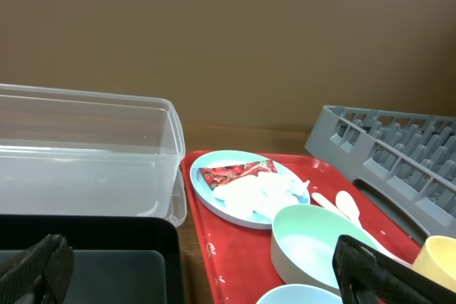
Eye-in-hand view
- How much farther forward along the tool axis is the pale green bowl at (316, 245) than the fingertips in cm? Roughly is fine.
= 18
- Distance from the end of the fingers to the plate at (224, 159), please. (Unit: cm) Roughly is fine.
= 38
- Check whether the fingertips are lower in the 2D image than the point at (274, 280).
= no
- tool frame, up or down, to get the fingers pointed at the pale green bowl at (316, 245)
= down
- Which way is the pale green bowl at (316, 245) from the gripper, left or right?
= right
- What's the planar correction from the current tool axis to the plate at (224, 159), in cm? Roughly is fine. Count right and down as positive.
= 4, 15
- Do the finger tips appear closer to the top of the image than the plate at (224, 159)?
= no
